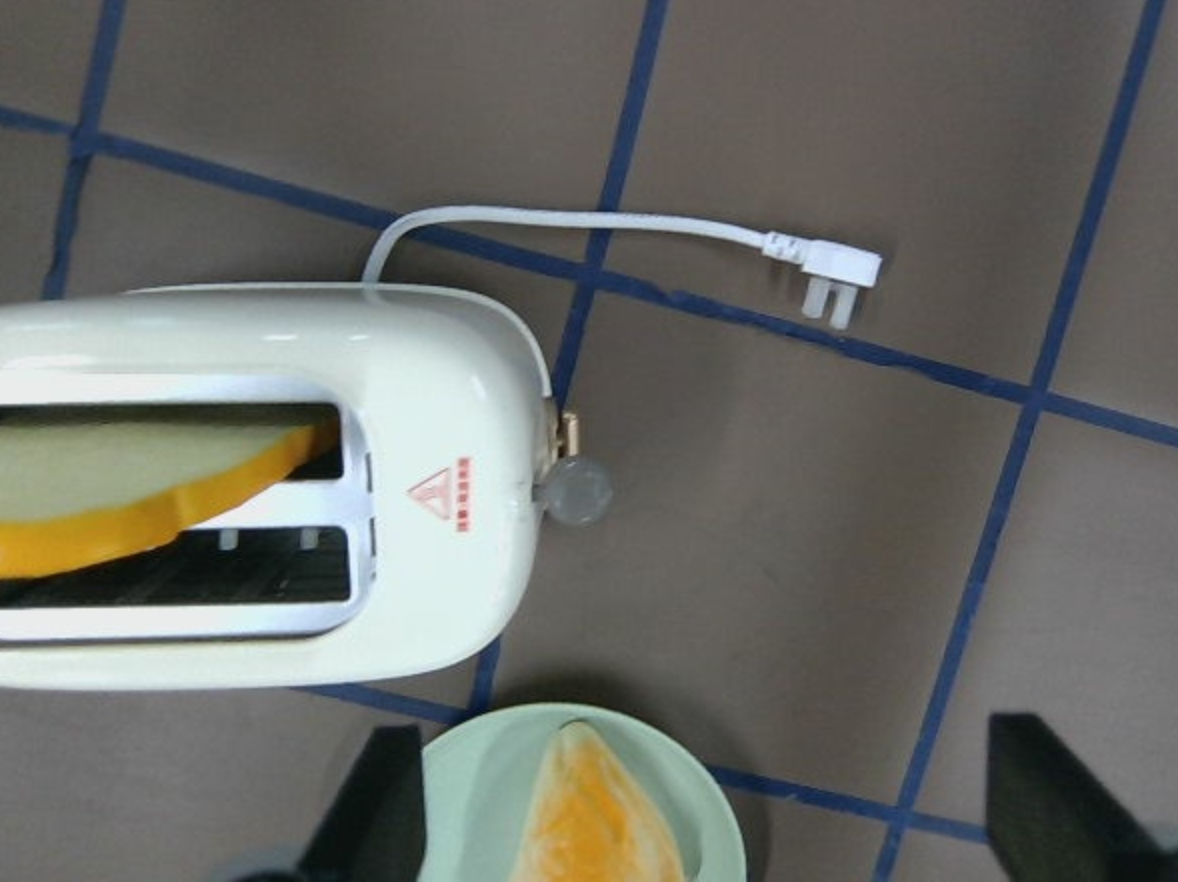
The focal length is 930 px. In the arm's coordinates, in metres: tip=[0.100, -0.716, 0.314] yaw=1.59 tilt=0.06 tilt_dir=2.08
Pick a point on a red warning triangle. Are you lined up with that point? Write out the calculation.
Red warning triangle: pixel (433, 493)
Where the gripper would land: (621, 467)
Gap right in the picture ≈ -0.069 m
Gap up in the picture ≈ 0.018 m (measured parallel to the ground, though from here the point appears below the landing spot)
Picture right, in the arm's axes = (cos(yaw), sin(yaw)) = (cos(1.59), sin(1.59)) = (-0.019, 1.000)
Picture up, in the arm's axes = (-sin(yaw), cos(yaw)) = (-1.000, -0.019)
Move = gap right × picture right + gap up × picture up = -0.069 × (-0.019, 1.000) + 0.018 × (-1.000, -0.019) = (-0.017, -0.069) m
Target = tip + move = (0.100, -0.716) + (-0.017, -0.069) = (0.083, -0.785) m
Length of the move = √((-0.017)² + (-0.069)²) = 0.071 m
Lined up (within 0.02 m)? 0.071 ≥ 0.02, so no
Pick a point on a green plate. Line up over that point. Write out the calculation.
Green plate: pixel (481, 767)
Where the gripper would land: (621, 467)
Gap right in the picture ≈ -0.075 m
Gap up in the picture ≈ -0.153 m
Picture right, in the arm's axes = (cos(yaw), sin(yaw)) = (cos(1.59), sin(1.59)) = (-0.019, 1.000)
Picture up, in the arm's axes = (-sin(yaw), cos(yaw)) = (-1.000, -0.019)
Move = gap right × picture right + gap up × picture up = -0.075 × (-0.019, 1.000) + (-0.153) × (-1.000, -0.019) = (0.154, -0.072) m
Target = tip + move = (0.100, -0.716) + (0.154, -0.072) = (0.254, -0.788) m
Length of the move = √(0.154² + (-0.072)²) = 0.170 m
Lined up before the move (within 0.02 m)? 0.170 ≥ 0.02, so no
